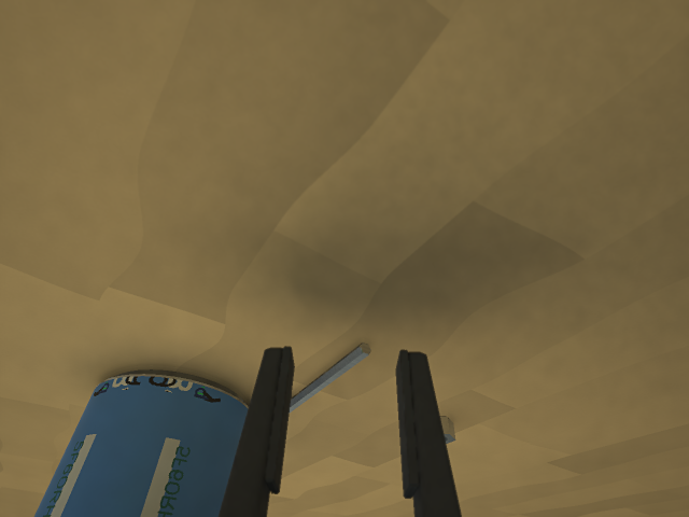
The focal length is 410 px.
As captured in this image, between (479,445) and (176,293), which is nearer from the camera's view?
(176,293)

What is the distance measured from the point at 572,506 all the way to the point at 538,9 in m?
0.382

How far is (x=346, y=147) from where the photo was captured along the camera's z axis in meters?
0.090

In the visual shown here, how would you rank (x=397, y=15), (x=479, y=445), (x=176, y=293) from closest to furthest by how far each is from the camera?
(x=397, y=15) → (x=176, y=293) → (x=479, y=445)

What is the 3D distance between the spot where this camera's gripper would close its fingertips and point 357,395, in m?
0.080

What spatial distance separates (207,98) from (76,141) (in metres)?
0.034

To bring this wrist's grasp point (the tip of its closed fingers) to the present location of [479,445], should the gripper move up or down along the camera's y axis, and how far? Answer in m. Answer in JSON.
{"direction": "down", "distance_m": 0.077}

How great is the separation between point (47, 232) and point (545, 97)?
130mm

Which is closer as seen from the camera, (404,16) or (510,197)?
(404,16)

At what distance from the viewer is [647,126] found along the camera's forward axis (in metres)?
0.084

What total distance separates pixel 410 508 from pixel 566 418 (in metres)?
0.219

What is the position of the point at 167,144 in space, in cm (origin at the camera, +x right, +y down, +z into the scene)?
(-4.0, -2.6, 9.2)

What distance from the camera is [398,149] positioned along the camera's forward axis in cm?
9.0

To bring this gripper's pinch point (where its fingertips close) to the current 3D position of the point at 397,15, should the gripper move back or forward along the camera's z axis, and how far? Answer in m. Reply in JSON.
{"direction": "back", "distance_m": 0.044}

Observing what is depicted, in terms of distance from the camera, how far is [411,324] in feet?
0.465

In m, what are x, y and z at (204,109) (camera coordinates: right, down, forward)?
(-0.029, -0.031, 0.085)

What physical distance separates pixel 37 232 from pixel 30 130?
0.036 m

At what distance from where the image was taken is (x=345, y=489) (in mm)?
316

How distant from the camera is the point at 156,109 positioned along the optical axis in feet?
0.281

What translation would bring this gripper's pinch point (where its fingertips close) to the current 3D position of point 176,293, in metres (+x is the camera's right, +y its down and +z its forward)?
(-0.056, -0.017, 0.019)

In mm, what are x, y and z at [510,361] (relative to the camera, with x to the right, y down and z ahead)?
(64, 40, 158)

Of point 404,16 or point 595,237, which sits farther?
point 595,237

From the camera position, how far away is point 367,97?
0.268 feet

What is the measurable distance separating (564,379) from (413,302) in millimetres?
84

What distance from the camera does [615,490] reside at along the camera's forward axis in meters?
0.286

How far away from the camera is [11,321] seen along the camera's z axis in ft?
0.497

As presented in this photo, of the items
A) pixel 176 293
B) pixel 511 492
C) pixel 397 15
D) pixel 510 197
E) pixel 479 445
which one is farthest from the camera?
pixel 511 492
